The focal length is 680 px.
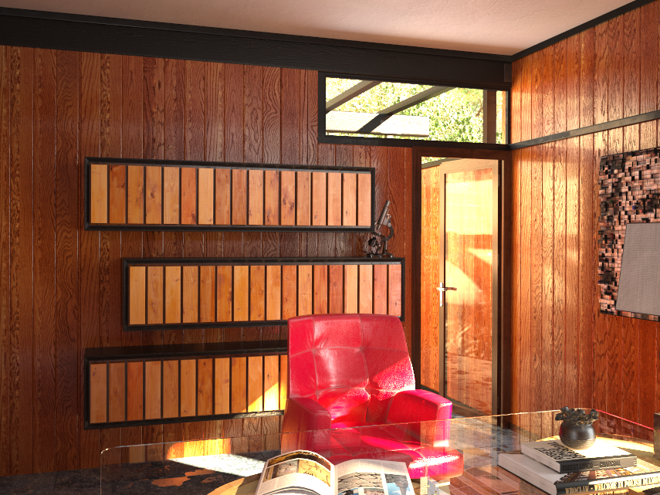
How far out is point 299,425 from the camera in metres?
2.73

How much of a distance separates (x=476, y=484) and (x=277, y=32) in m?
3.08

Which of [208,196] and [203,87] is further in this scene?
[203,87]

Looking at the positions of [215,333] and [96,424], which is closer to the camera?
[96,424]

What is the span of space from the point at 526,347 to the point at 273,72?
2.43 m

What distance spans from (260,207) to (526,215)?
184cm

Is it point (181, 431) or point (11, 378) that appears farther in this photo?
point (181, 431)

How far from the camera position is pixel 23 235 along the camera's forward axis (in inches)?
148

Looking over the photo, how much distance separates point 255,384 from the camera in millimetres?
3870

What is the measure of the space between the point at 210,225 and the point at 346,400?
126 centimetres

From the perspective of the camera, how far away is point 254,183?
12.6ft

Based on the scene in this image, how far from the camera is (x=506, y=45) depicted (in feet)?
14.7

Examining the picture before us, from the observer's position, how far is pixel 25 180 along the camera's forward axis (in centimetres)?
376

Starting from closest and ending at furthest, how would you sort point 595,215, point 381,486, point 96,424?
point 381,486, point 96,424, point 595,215

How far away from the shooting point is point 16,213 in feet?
12.3

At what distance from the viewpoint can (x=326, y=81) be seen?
14.2 ft

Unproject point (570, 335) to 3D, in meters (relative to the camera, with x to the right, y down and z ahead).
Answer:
(1.45, 0.53, 4.16)

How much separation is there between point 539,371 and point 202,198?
2.42 metres

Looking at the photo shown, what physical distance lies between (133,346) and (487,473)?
251 centimetres

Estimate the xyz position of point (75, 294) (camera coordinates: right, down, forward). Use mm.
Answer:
(-1446, 267, 3854)

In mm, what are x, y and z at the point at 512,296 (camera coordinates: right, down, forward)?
(1252, 339, 4744)

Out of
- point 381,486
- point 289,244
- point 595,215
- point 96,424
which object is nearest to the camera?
point 381,486

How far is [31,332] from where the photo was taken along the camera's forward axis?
3.78 m
